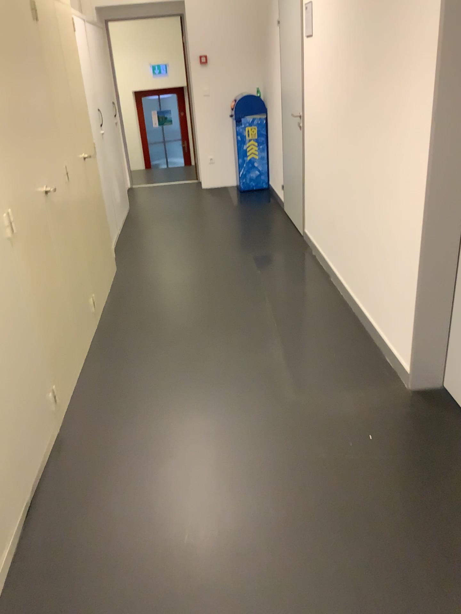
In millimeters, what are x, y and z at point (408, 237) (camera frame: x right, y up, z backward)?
(778, 274, -2229)

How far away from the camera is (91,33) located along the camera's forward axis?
4379mm

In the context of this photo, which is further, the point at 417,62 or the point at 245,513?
the point at 417,62

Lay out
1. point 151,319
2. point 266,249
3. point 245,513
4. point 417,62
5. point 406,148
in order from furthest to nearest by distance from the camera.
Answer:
point 266,249
point 151,319
point 406,148
point 417,62
point 245,513

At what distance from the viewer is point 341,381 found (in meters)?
2.51

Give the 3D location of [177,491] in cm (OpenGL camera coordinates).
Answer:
(-19, -72, -193)

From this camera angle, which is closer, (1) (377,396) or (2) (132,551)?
(2) (132,551)

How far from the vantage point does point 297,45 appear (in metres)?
4.44

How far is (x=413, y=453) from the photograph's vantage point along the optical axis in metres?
2.03

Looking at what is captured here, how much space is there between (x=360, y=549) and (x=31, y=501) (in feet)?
3.93

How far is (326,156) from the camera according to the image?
11.7 ft

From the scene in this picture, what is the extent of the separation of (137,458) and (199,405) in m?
0.41

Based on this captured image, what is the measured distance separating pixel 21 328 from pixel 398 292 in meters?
1.65

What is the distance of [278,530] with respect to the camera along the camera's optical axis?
174 cm

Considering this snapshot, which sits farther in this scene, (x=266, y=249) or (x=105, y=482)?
(x=266, y=249)

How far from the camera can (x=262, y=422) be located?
2268 millimetres

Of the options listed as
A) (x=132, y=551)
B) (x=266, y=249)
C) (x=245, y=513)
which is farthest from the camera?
(x=266, y=249)

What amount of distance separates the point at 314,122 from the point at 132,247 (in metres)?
1.91

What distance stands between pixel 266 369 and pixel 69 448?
1.03 metres

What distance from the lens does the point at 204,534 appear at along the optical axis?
1.74m

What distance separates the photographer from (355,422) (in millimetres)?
2221

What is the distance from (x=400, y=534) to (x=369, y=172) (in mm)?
1762

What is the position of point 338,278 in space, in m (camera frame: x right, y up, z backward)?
(0.75, 0.15, -3.52)
